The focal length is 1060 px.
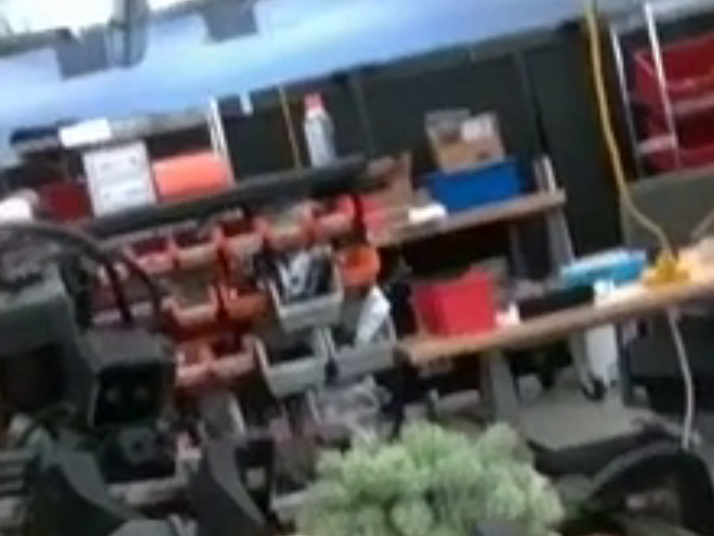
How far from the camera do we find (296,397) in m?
2.325

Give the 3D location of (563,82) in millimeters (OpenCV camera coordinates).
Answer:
(850, -772, 4769)

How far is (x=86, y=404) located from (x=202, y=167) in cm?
194.1

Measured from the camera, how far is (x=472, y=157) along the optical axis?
4.542 meters

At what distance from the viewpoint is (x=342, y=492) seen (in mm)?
581

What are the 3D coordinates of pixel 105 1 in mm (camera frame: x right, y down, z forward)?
(-1156, -1199, 4810)

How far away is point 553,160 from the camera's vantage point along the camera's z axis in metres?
4.733

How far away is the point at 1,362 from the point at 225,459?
13.9cm

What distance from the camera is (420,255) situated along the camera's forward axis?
14.572ft

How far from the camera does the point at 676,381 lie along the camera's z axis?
2.883 meters

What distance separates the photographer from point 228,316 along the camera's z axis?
7.586ft

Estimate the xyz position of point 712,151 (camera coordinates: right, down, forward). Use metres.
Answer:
(1.451, -0.467, 4.708)

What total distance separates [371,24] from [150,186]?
2839 mm

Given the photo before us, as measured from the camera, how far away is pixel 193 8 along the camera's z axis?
504.2cm

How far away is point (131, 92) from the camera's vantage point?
195.57 inches
